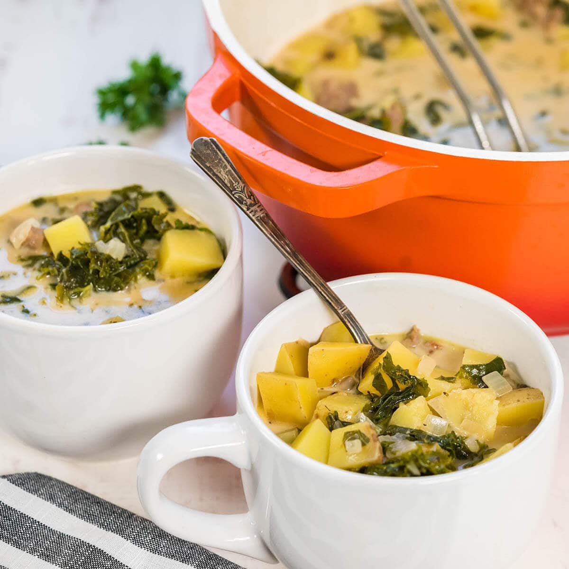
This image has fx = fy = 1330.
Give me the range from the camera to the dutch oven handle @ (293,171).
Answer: about 500 mm
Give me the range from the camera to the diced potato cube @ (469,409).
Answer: about 491 mm
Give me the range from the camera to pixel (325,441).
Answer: about 476 mm
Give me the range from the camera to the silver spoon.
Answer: about 531 mm
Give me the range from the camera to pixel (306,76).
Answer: about 688 mm
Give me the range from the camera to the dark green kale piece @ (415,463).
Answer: about 458 mm
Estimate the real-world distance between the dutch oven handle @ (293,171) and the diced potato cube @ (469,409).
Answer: about 110 mm
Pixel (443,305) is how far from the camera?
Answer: about 533 mm
